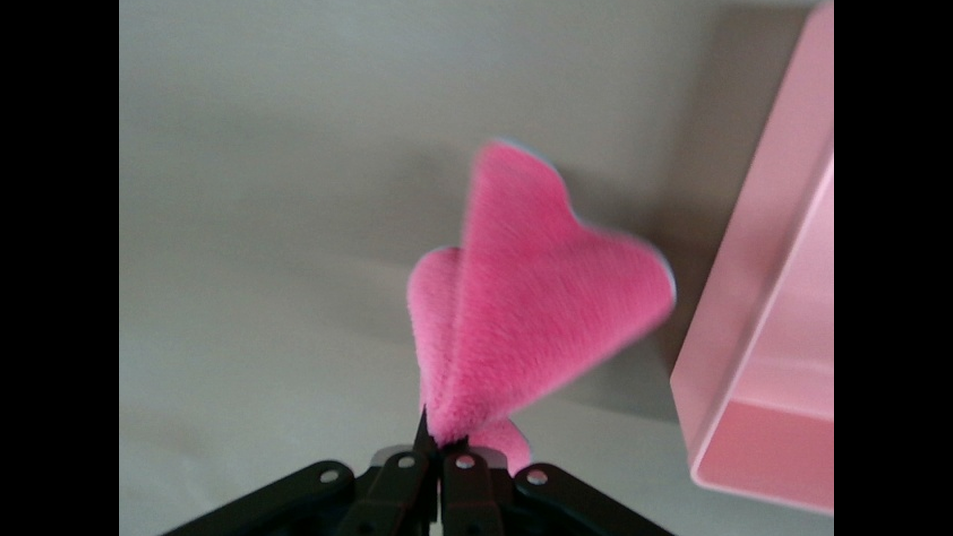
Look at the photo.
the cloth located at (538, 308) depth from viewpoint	163 mm
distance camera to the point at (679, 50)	293 mm
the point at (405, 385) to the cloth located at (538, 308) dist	301 mm
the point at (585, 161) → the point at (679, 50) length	94 mm
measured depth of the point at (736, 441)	344 mm
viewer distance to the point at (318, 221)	377 mm
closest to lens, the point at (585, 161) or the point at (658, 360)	the point at (585, 161)
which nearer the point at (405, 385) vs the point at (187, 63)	the point at (187, 63)
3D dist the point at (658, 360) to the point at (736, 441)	84 mm
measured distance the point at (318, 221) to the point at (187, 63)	154 mm
